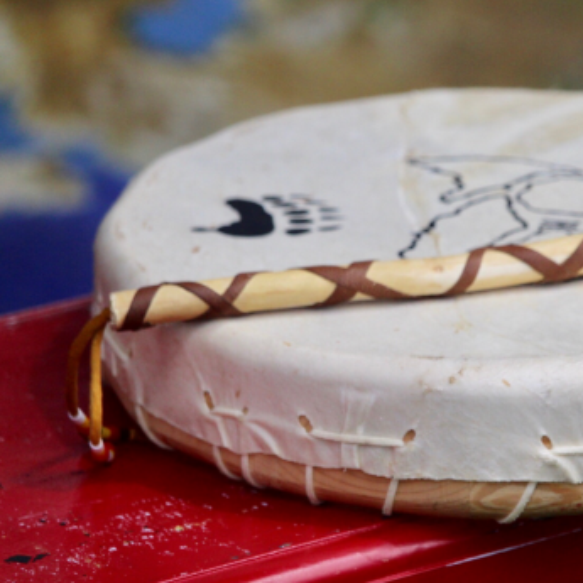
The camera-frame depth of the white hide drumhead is 0.64 m.
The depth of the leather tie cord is 0.66 m.
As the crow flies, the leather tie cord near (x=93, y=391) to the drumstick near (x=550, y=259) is 0.20 m.
